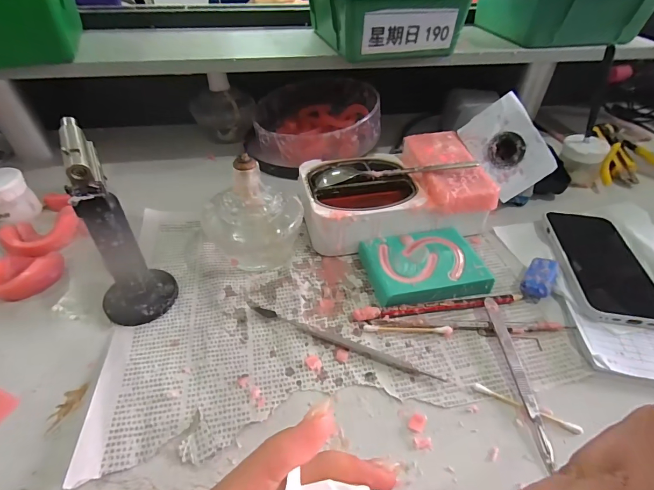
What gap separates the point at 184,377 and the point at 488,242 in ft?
1.066

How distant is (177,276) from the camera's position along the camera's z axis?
1.131ft

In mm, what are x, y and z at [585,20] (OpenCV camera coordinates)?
(328, -285, 453)

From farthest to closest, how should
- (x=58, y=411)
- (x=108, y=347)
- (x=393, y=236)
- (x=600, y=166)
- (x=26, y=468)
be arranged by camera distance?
(x=600, y=166) > (x=393, y=236) > (x=108, y=347) > (x=58, y=411) > (x=26, y=468)

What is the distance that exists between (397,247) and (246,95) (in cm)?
35.4

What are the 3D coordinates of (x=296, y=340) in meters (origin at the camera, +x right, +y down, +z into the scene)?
(-0.026, 0.079, 0.295)

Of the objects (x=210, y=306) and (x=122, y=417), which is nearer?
(x=122, y=417)

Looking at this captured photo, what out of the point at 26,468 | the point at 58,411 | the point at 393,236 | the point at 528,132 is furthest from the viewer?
the point at 528,132

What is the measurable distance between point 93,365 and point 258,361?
0.128 meters

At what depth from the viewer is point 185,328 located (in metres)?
0.303

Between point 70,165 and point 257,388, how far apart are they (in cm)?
19.4

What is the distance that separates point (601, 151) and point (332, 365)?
44.1 centimetres

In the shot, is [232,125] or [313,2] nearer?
[313,2]

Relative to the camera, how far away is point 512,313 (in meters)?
0.321

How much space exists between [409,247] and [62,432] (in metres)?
0.309

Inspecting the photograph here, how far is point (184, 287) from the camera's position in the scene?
33.6cm

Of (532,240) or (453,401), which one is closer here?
(453,401)

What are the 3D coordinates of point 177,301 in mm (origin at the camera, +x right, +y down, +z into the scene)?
(-136, 51, 324)

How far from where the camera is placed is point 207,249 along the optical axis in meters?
0.376

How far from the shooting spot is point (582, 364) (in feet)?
0.924

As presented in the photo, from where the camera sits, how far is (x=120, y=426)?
24.2cm

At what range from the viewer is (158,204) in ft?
1.477

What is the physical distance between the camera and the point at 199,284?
340 millimetres
